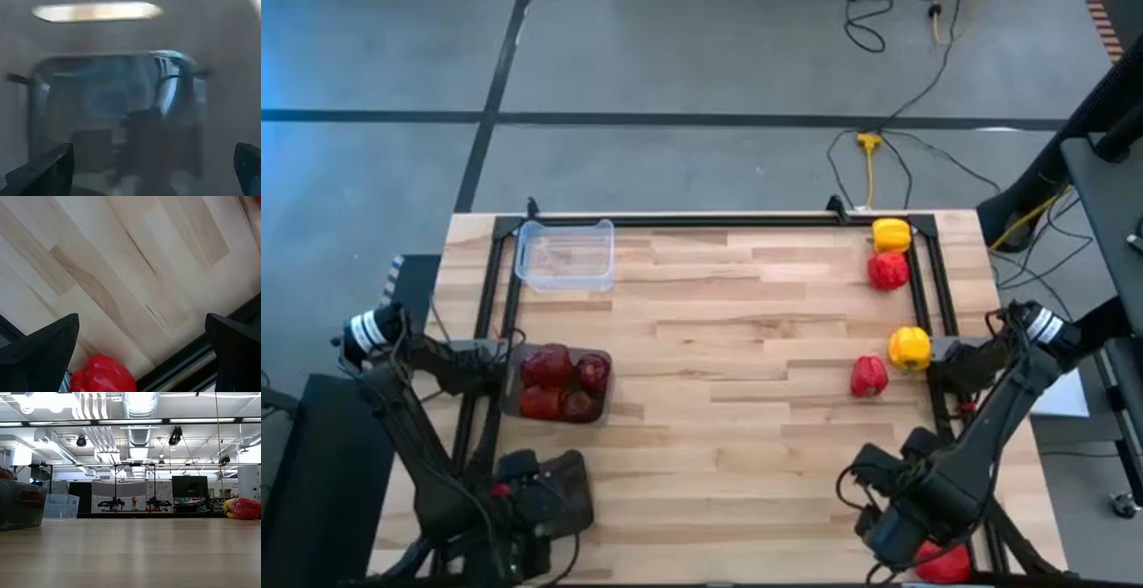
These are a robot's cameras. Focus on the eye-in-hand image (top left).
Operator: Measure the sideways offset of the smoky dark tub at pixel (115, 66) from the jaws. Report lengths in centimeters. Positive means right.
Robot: -2.2
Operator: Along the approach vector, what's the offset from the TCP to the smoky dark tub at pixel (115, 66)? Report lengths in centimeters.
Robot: 8.6
